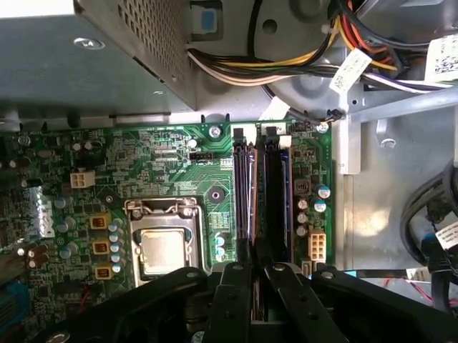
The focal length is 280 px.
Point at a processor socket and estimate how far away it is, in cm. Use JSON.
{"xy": [166, 224], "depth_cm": 19.5}
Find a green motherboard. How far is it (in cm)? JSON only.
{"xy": [109, 209], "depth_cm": 19.8}
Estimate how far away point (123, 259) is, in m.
0.199
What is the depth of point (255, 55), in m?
0.194
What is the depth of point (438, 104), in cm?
11.0
